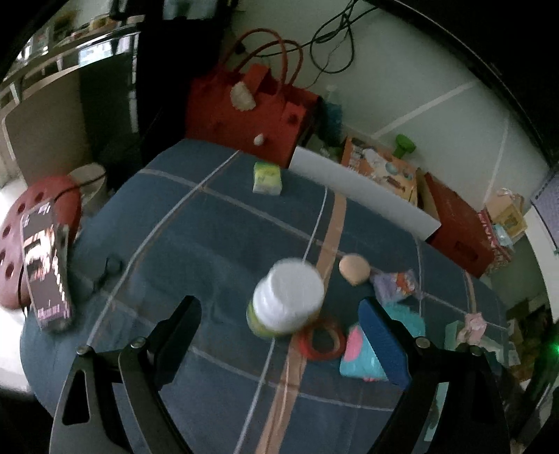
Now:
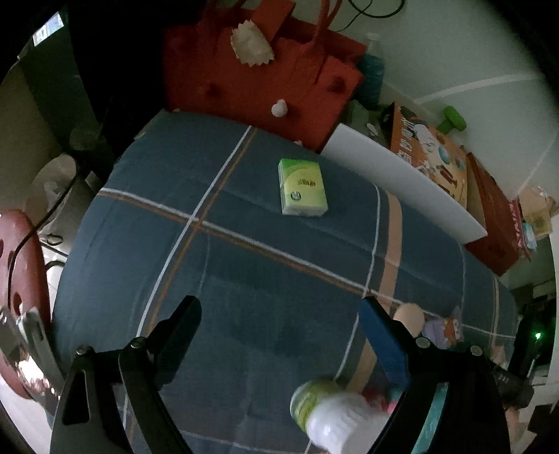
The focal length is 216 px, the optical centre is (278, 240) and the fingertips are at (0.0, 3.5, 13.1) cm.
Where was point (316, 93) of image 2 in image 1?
[280, 127]
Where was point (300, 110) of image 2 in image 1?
[272, 139]
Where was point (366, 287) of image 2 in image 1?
[312, 237]
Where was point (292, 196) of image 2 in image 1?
[259, 178]
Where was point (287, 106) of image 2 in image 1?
[263, 138]
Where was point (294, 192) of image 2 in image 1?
[260, 176]
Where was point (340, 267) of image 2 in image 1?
[292, 221]
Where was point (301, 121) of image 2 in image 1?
[273, 147]
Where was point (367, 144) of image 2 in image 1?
[320, 160]
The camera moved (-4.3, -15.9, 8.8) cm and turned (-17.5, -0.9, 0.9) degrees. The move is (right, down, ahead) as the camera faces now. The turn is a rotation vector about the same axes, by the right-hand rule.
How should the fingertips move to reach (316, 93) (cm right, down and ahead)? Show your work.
Match in image 1: (280, 127)
Lens distortion: too large to triangulate
Depth by eye ≈ 22.8 cm
Right of the camera ≈ 4.9 cm
Down from the camera ≈ -19.0 cm
From the fingertips = (right, down, depth) − fingertips = (4.9, -19.0, 22.8) − (0.0, 3.5, 13.1) = (4.9, -22.5, 9.7) cm
Between the fingers? no
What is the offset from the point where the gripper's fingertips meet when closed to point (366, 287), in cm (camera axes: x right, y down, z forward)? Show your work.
Match in image 1: (312, 237)
Lens distortion: small
Without the rotation = (312, 237) rotated by (17.5, 0.9, -0.9) degrees = (317, 168)
Disparity in y = 168 − 287 = -119 px
Pixels from centre = 168 − 240 = -72 px
Depth = (focal length × move down − pixels from centre × move ahead) ÷ disparity = (216 × (-15.9) − (-72) × 8.8) ÷ (-119) = (-3434.4 − (-633.6)) ÷ (-119) = -2800.8 ÷ (-119) = 23.5 cm
Right of the camera ≈ 10.4 cm
Down from the camera ≈ 5.5 cm
From the fingertips = (right, down, depth) − fingertips = (10.4, 5.5, 23.5) − (0.0, 3.5, 13.1) = (10.4, 2.0, 10.4) cm
Between the fingers? no
